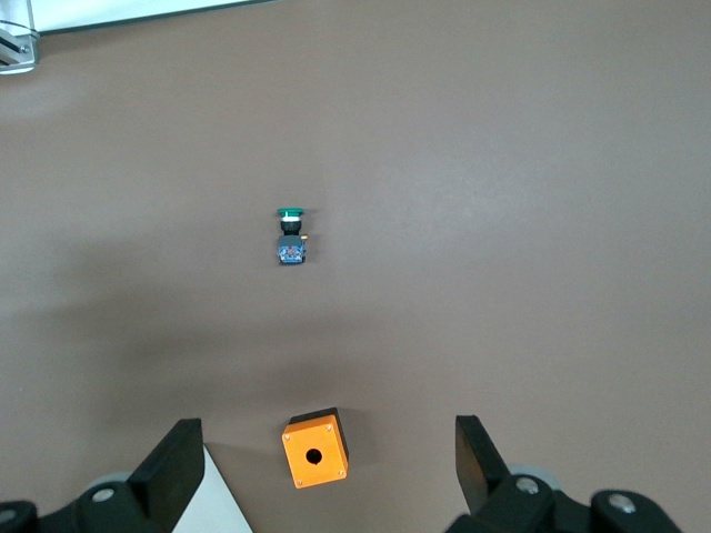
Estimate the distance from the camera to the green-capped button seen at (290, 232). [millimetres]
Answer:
Maybe 604 mm.
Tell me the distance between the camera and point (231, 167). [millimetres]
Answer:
The camera is 629 mm from point (231, 167).
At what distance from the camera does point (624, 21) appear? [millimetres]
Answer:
Close to 589 mm.
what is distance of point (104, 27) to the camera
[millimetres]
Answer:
I'd estimate 630 mm.
